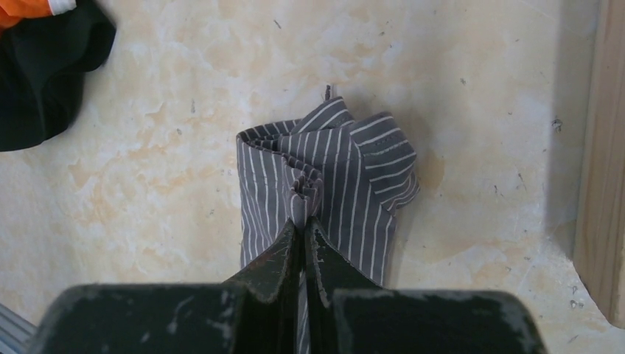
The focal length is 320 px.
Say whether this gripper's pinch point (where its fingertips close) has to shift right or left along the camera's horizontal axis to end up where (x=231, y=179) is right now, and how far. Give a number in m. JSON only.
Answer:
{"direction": "left", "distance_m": 0.056}

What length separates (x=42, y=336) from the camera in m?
0.030

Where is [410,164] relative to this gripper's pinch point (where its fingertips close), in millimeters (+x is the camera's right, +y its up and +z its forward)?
(53, 28, 11)

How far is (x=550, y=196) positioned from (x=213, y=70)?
213 mm

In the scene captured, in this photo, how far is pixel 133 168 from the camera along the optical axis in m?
0.287

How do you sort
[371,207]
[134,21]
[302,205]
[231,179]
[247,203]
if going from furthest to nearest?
[134,21], [231,179], [247,203], [371,207], [302,205]

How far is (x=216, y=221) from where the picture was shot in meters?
0.248

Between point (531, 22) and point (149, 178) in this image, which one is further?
point (149, 178)

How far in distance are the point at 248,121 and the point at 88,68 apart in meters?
0.167

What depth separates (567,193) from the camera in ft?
0.462

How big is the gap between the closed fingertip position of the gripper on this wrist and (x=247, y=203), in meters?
0.066

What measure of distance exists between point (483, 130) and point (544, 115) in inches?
0.97

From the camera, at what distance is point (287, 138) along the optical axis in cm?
18.0

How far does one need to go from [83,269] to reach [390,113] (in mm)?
392

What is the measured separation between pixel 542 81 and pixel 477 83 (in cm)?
2.5

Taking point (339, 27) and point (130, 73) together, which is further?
point (130, 73)

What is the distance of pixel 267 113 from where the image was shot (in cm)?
20.9

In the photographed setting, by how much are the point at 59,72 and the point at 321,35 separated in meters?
0.222

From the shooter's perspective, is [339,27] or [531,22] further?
[339,27]

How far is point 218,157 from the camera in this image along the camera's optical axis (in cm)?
23.5

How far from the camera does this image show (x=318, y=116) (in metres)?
0.172

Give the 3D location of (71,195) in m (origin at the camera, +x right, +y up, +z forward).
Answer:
(-0.266, -0.018, 0.347)

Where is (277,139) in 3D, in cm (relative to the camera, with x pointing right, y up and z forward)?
(-2.1, 2.3, 18.7)

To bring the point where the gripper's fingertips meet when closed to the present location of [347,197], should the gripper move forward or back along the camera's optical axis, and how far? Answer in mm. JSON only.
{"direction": "forward", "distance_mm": 23}

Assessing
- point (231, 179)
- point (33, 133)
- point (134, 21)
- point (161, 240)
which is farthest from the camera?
point (33, 133)

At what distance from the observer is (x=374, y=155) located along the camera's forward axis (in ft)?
0.532

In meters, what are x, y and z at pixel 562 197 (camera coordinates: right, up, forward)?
(0.112, -0.008, 0.142)
